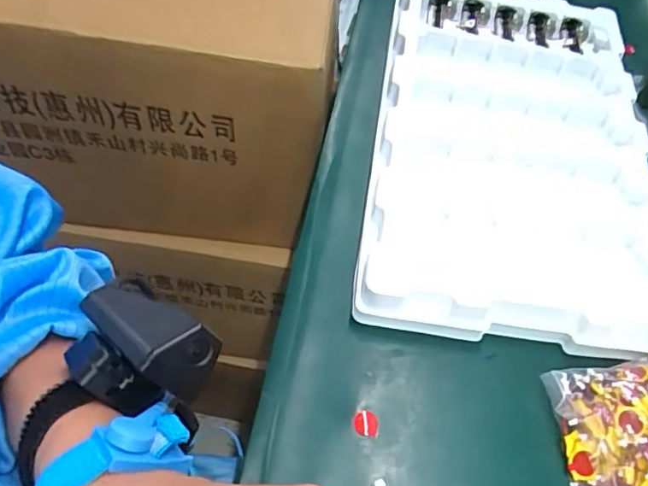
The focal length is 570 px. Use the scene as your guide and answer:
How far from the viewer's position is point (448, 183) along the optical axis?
0.470 metres

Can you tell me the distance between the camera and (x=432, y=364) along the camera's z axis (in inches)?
15.59

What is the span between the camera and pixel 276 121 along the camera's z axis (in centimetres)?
54.1

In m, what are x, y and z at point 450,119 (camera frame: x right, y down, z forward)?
(0.116, -0.113, 0.520)

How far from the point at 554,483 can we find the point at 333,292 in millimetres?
197

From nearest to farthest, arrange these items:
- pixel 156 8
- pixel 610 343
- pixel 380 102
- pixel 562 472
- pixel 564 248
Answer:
1. pixel 562 472
2. pixel 610 343
3. pixel 564 248
4. pixel 380 102
5. pixel 156 8

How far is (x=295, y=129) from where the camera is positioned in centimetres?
54.6

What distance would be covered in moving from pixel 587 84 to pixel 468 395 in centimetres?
34.7

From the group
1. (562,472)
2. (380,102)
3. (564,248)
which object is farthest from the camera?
(380,102)

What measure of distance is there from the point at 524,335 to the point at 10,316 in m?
0.316

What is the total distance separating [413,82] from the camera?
536 mm

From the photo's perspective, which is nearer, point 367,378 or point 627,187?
point 367,378

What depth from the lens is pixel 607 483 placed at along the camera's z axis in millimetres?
336

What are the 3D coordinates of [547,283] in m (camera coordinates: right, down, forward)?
(0.163, 0.030, 0.402)

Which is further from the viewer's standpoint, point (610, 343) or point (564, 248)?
point (564, 248)

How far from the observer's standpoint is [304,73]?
19.61 inches

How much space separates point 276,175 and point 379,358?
0.272 m

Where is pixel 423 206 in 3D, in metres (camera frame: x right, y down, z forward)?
(0.080, -0.029, 0.450)

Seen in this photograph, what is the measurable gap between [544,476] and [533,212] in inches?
8.32

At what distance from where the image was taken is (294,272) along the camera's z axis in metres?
0.450

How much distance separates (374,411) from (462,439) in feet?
0.199

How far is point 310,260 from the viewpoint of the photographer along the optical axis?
1.465ft

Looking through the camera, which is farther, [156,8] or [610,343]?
[156,8]
